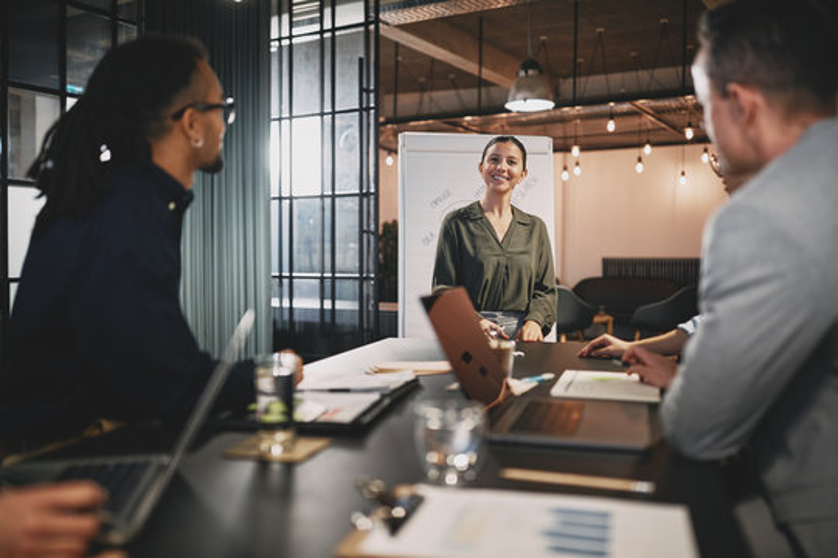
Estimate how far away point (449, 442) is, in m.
1.005
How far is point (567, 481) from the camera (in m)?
1.025
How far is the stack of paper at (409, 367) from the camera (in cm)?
201.2
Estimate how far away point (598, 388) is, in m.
1.685
